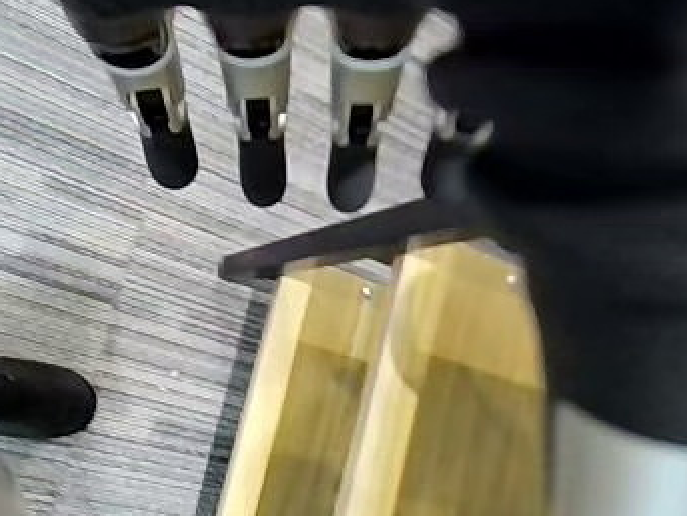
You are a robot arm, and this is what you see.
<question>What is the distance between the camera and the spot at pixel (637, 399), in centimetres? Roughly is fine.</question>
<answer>Roughly 6 centimetres.</answer>
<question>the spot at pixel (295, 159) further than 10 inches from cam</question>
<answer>Yes.</answer>
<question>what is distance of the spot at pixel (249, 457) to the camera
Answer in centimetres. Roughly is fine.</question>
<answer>Estimated at 49 centimetres.</answer>
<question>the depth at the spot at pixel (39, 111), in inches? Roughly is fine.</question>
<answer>Close to 21 inches.</answer>
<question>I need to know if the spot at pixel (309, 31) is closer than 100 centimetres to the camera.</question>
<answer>Yes.</answer>
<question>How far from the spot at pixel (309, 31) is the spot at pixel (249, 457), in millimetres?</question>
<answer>Best guess: 418 millimetres.</answer>
